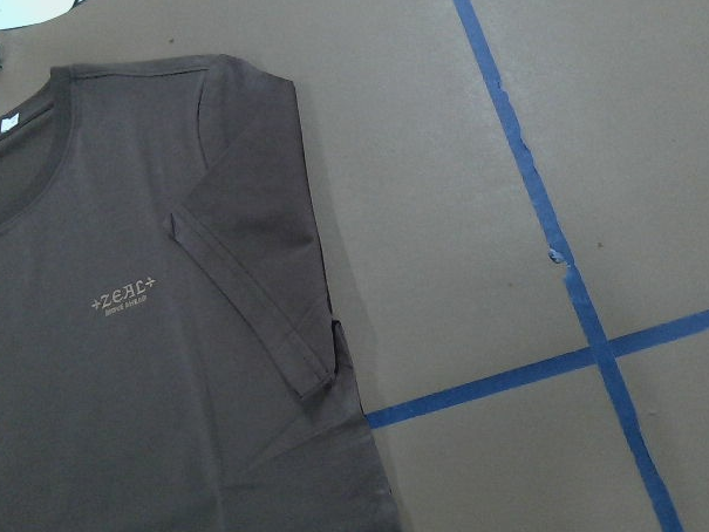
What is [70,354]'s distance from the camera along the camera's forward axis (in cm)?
39.8

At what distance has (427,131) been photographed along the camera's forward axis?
355mm

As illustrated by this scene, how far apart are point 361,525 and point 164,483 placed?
132 mm

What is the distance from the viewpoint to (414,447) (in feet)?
1.04

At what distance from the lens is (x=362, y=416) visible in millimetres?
327

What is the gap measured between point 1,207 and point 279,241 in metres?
0.25

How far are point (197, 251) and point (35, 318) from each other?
143 millimetres

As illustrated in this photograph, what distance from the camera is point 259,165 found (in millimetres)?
385

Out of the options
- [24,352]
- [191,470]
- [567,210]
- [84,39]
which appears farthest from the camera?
[84,39]

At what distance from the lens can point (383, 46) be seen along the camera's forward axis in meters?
0.38

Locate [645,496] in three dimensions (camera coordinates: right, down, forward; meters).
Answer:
(0.151, 0.120, 0.279)

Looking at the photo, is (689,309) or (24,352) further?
(24,352)

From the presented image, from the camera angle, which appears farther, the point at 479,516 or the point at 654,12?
the point at 654,12

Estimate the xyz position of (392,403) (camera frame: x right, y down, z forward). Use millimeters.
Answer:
(23, 83, 326)

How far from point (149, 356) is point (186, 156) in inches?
5.84

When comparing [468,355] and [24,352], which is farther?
[24,352]

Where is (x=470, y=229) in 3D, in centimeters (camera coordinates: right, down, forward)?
(7.2, -2.3, 33.4)

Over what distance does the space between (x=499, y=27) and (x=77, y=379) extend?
0.38 m

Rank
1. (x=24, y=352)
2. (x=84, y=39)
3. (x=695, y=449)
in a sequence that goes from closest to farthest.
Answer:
(x=695, y=449) → (x=24, y=352) → (x=84, y=39)

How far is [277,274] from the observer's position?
1.183ft

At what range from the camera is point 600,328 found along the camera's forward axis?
301 millimetres

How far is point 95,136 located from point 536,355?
0.37 meters

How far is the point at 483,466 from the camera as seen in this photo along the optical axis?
304mm
